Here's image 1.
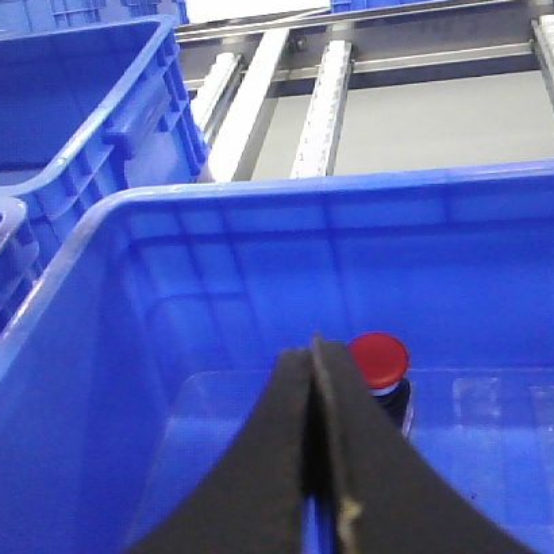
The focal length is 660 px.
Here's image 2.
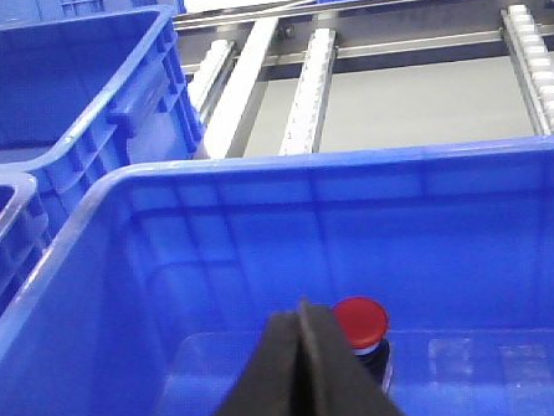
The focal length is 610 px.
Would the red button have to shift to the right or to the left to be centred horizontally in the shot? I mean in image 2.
left
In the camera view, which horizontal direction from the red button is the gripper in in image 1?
left
